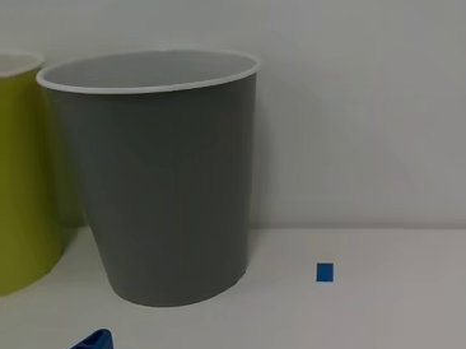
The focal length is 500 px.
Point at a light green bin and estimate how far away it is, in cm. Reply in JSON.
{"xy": [21, 167], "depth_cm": 50.3}
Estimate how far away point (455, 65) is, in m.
0.57
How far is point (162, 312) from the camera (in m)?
0.50
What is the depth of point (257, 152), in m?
0.63
